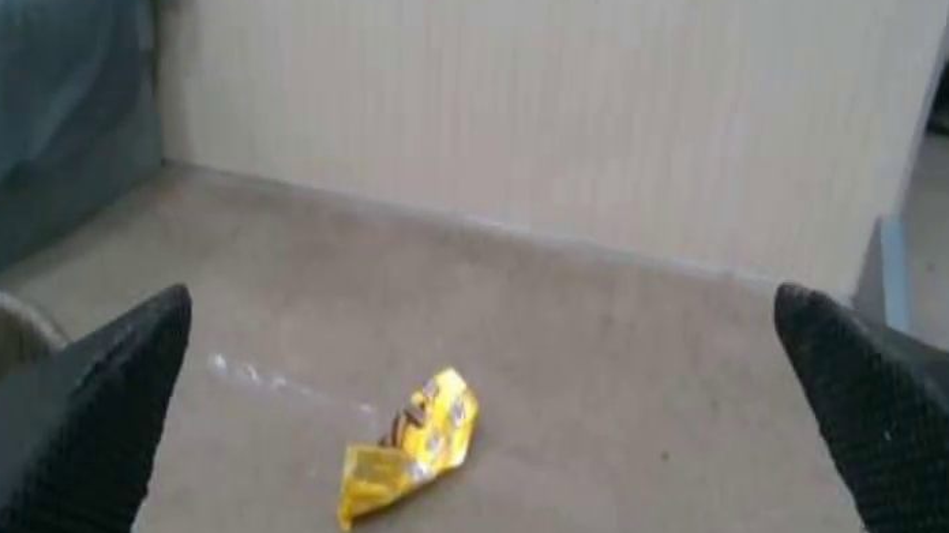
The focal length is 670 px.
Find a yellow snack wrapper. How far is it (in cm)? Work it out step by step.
Location: (430, 436)
Endpoints: (338, 509), (475, 398)
Span in pixels = sqrt((475 - 338)**2 + (509 - 398)**2) = 176 px
True span ~ 18.8 cm
Depth = focal length * true span / span in pixels = 670 * 18.8 / 176 = 71.6 cm
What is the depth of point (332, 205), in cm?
118.0
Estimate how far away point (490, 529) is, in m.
0.651
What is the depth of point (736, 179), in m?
0.990
